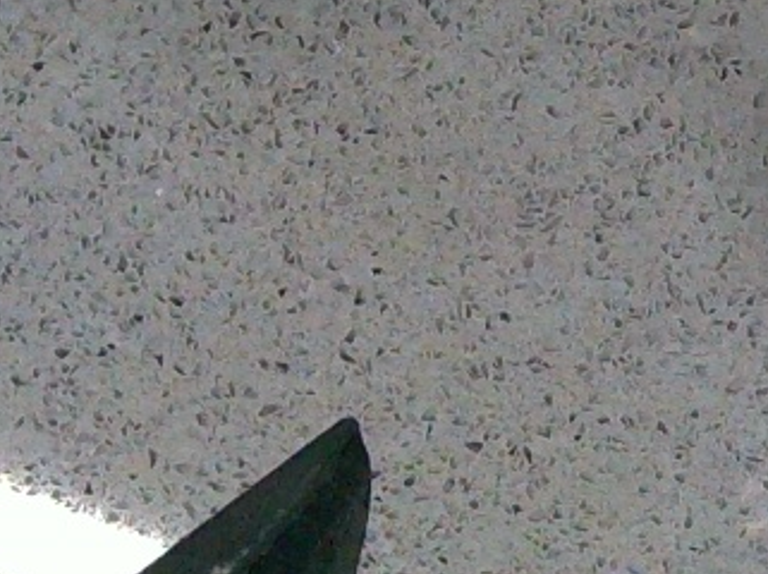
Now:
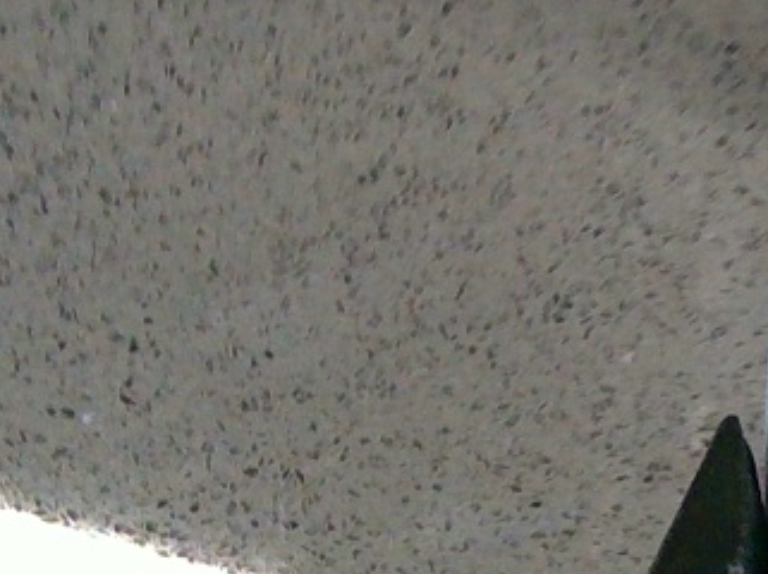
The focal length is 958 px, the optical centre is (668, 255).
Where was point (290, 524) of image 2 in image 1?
[514, 507]
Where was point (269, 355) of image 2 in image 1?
[507, 316]
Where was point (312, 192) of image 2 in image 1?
[569, 140]
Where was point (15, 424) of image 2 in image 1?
[228, 372]
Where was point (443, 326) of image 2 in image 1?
[702, 297]
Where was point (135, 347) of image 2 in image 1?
[363, 298]
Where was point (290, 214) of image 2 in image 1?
[544, 162]
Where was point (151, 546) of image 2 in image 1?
hidden
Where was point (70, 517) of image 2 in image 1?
hidden
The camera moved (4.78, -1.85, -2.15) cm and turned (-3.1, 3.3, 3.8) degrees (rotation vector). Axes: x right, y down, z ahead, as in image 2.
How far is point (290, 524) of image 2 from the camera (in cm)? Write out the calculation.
Match in image 1: (514, 507)
Lens distortion: small
Corrected for the turn = (514, 507) rotated by (3.1, -3.3, -3.8) degrees = (475, 466)
Shift in x = 475 − 290 = 185 px
Pixels from centre = 475 − 668 = -193 px
Depth = (focal length × move right − pixels from centre × move ahead) ÷ shift = (958 × 4.78 − (-193) × (-2.15)) ÷ 185 = (4579.24 − 414.95) ÷ 185 = 4164.29 ÷ 185 = 22.5 cm
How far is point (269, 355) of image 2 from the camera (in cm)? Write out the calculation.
Match in image 1: (507, 316)
Lens distortion: small
Corrected for the turn = (507, 316) rotated by (3.1, -3.3, -3.8) degrees = (453, 277)
Shift in x = 453 − 269 = 184 px
Pixels from centre = 453 − 668 = -215 px
Depth = (focal length × move right − pixels from centre × move ahead) ÷ shift = (958 × 4.78 − (-215) × (-2.15)) ÷ 184 = (4579.24 − 462.25) ÷ 184 = 4116.99 ÷ 184 = 22.4 cm
